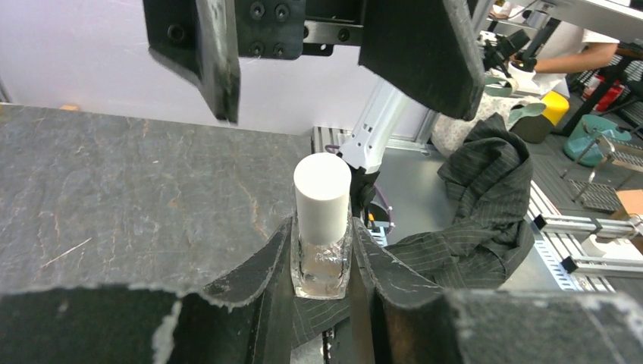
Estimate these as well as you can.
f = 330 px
Seen from the reverse side of a transparent slide of this photo, which side of the yellow block at [556, 102] is the white cap at [322, 172] on: left or right?

right

If someone wrongly assumed the white cap at [322, 172] and the yellow block at [556, 102] were equally far from the camera, would they overestimate or underestimate how big the white cap at [322, 172] is compared with the yellow block at [556, 102]?

overestimate

Would cropping away the right half of the photo leave the yellow block at [556, 102] in it?

no

If a depth map placed the yellow block at [556, 102] at the distance where the white cap at [322, 172] really is, would the mapped distance for the yellow block at [556, 102] be too high or too low?

too low

